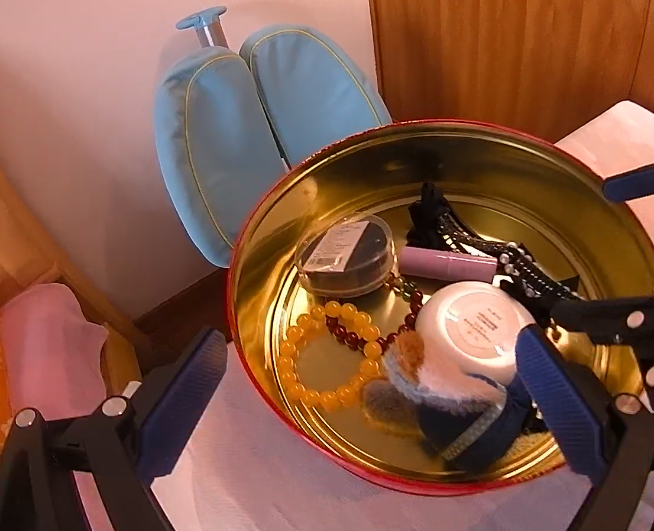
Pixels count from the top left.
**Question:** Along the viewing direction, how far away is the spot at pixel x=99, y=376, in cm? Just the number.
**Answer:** 68.1

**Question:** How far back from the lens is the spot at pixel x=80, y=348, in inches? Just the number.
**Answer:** 26.0

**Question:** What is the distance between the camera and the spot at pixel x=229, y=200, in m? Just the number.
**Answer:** 0.578

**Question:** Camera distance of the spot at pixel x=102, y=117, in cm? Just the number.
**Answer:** 69.5

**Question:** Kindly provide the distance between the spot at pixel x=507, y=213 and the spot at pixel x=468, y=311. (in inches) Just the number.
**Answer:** 5.3

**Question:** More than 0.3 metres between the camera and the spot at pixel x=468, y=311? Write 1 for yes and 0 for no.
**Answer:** 0

